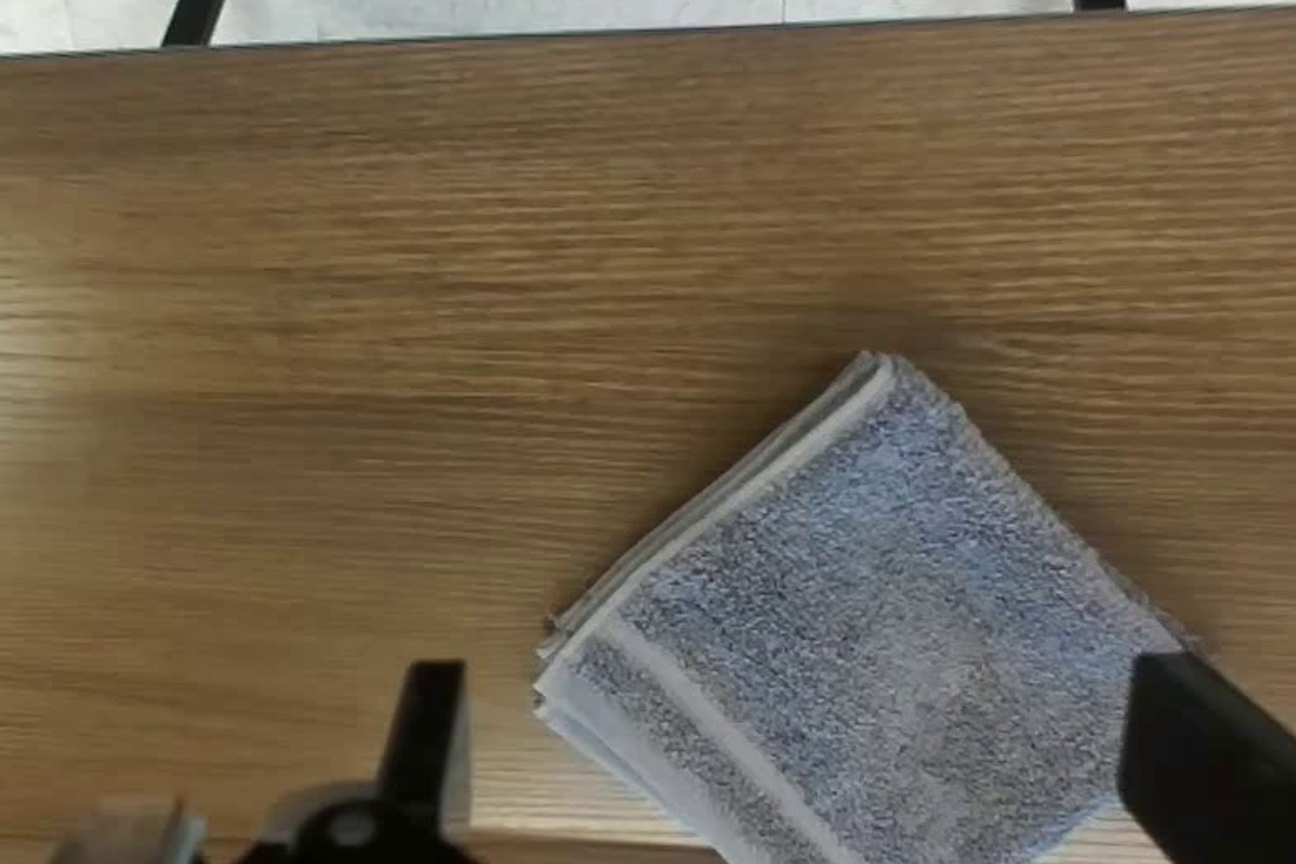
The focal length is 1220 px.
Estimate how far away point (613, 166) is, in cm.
37.8
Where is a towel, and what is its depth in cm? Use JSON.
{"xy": [836, 665], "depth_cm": 42.0}
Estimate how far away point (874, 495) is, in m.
0.390
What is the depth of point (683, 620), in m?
0.420
